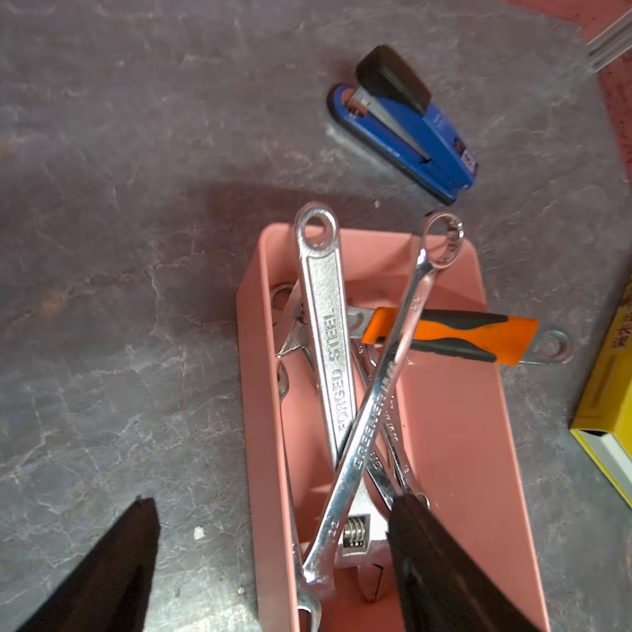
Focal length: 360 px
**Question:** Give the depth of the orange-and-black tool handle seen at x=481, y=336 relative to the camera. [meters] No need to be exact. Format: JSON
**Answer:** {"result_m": 0.22}

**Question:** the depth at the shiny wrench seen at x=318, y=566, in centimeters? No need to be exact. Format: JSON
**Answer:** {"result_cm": 21}

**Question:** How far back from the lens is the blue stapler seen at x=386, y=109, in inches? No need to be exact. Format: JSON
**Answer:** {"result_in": 12}

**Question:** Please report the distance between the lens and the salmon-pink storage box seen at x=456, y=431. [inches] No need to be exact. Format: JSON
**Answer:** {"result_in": 10}

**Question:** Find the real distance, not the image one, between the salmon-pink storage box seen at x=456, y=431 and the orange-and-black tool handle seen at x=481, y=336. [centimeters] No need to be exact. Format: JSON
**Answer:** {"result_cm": 7}

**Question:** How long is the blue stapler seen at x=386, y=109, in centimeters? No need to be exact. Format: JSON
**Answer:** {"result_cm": 14}

